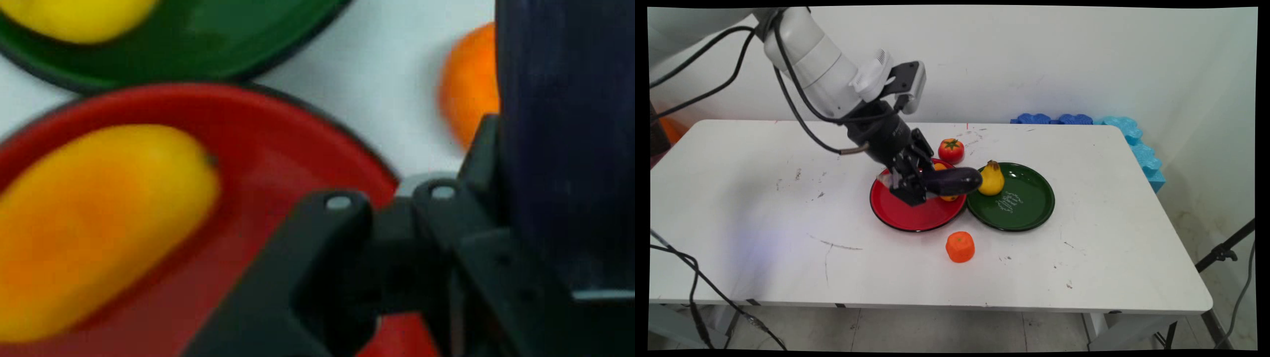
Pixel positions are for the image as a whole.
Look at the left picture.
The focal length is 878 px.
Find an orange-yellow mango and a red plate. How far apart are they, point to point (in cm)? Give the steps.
Orange-yellow mango: pixel (71, 233), depth ≈ 34.9 cm
Red plate: pixel (275, 139), depth ≈ 37.3 cm
Offset across the image ≈ 8.3 cm
Depth offset = 37.3 - 34.9 = 2.4 cm
Total distance = √(offset across the image² + depth offset²) = √(8.3² + 2.4²) = 8.6 cm
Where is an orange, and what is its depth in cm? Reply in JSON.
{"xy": [470, 83], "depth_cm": 34.6}
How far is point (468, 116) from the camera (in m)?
0.348
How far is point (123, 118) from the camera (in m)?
0.369
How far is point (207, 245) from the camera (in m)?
0.384
